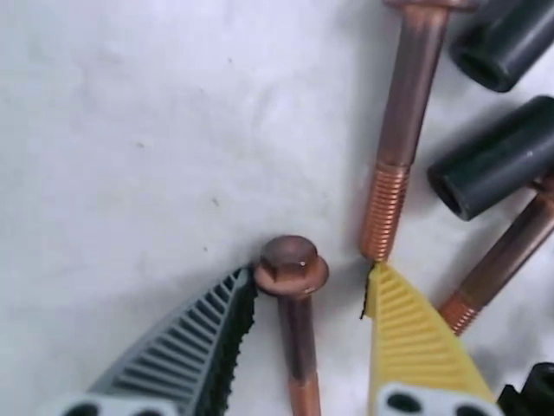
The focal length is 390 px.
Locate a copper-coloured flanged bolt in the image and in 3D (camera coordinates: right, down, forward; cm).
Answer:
(293, 263), at (0.4, 1.6, 11.5)

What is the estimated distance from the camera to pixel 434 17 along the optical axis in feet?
0.317

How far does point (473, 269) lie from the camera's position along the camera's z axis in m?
0.135

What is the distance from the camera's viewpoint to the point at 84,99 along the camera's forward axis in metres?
0.105

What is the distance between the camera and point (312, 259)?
0.118 metres

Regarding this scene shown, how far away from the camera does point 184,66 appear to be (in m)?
0.104

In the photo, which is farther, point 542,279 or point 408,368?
point 542,279

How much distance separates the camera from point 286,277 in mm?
115

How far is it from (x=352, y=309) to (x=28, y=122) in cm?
11.5

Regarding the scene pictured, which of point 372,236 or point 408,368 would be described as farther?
point 372,236

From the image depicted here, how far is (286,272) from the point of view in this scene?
0.376 feet

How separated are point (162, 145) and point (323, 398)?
0.110 metres

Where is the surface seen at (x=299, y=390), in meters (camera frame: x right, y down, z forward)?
(0.008, 0.065, 0.141)

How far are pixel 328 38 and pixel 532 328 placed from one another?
128 millimetres

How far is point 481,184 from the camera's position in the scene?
11.1 centimetres

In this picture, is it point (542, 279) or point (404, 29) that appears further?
point (542, 279)

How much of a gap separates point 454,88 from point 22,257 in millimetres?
139

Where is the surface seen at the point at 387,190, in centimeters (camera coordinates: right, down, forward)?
(3.2, -0.6, 11.6)
